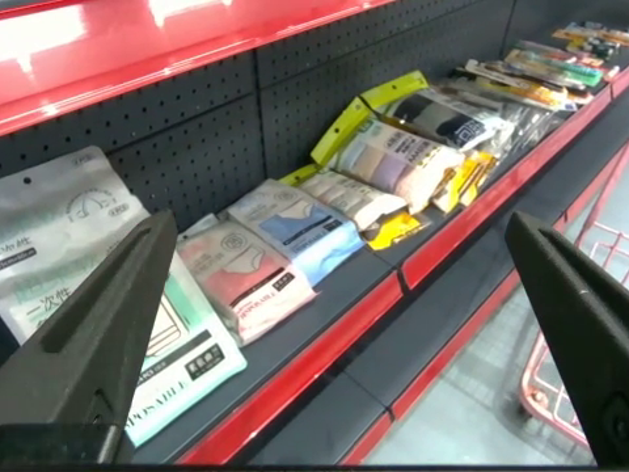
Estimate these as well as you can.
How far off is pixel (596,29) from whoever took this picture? about 51.4 inches
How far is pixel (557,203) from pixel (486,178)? about 29.3 inches
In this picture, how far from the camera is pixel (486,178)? about 29.8 inches
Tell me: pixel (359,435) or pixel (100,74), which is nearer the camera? pixel (100,74)
